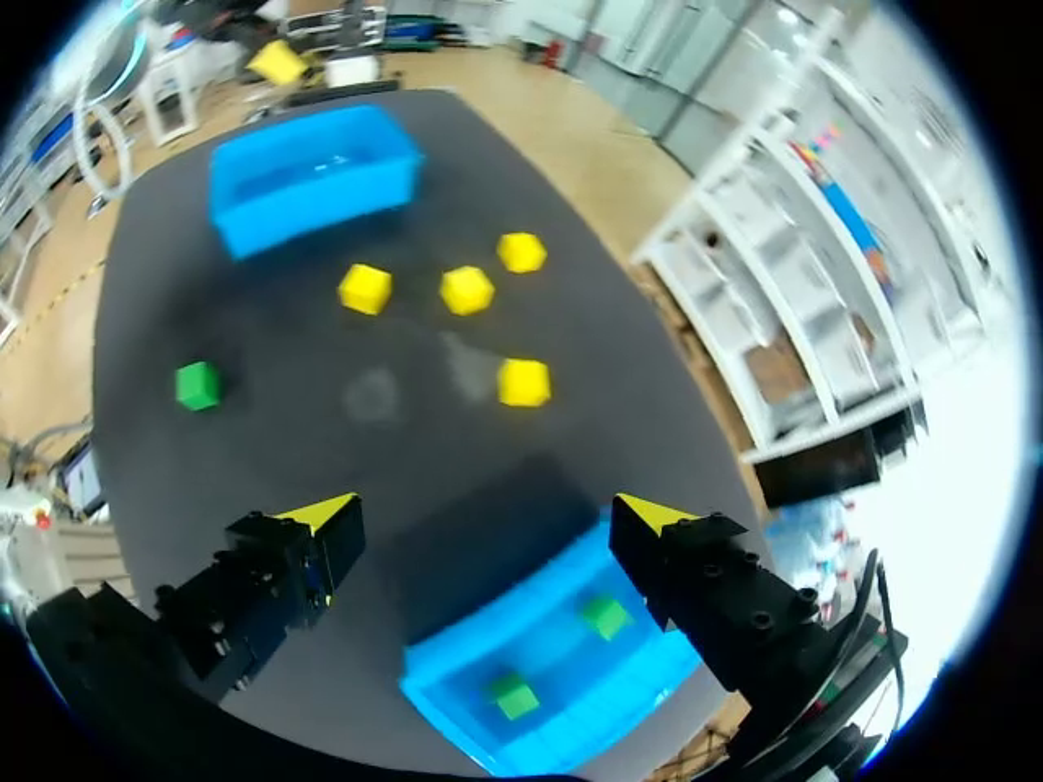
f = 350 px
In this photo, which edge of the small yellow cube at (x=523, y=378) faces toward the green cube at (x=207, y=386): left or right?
left
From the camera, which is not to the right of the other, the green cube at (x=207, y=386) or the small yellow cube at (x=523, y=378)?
the green cube
